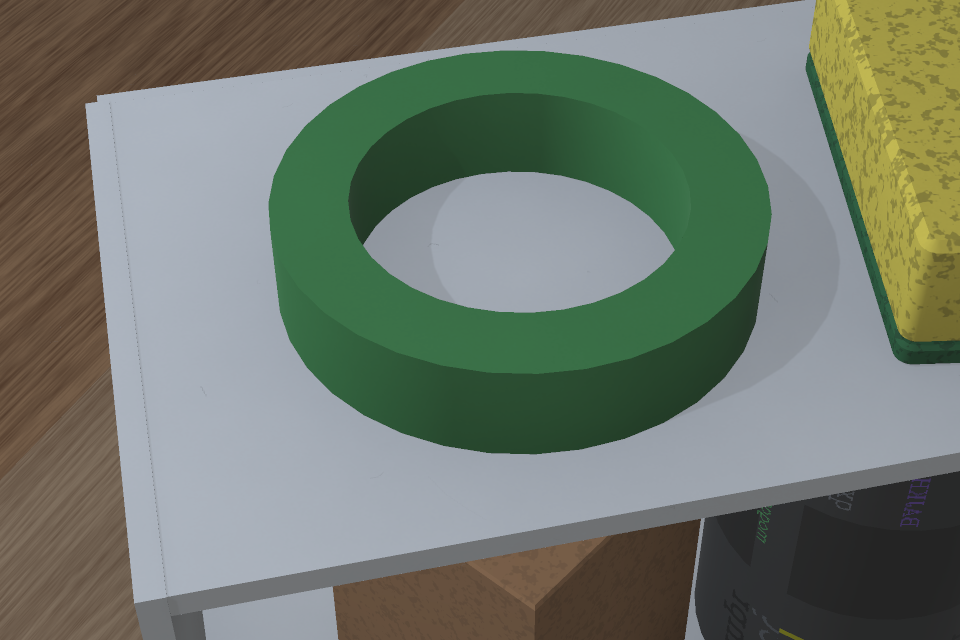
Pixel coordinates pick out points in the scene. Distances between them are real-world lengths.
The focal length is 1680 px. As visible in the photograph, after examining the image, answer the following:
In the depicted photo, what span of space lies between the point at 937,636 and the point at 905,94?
0.163m

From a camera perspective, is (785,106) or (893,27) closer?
(893,27)

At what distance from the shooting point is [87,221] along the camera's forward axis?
1.613 m

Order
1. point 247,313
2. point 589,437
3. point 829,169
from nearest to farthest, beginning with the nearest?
point 589,437, point 247,313, point 829,169

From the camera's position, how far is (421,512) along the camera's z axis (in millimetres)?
340

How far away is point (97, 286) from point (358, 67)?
3.749 ft

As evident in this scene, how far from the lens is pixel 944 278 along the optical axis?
350 millimetres

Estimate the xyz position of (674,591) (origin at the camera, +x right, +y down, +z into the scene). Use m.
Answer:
(0.056, 0.078, 0.486)

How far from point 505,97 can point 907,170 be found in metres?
0.097

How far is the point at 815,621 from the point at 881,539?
0.041 meters

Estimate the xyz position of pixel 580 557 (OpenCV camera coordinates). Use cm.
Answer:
(2.5, 6.0, 42.3)

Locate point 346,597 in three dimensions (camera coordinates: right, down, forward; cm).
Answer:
(-3.8, 8.0, 48.4)

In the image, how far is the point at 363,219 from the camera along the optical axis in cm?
39.4

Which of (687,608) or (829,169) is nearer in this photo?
(829,169)

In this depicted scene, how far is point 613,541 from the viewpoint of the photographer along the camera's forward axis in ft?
1.412

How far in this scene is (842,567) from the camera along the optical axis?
441mm

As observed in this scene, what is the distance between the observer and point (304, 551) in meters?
0.333

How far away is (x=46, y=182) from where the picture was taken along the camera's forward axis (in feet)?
5.433

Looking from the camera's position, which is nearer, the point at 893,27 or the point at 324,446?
the point at 324,446

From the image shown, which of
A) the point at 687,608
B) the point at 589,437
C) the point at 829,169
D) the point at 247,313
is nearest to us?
the point at 589,437

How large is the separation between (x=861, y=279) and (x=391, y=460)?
12.0cm

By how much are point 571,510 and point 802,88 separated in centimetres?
15.8

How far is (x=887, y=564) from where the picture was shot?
0.436 m
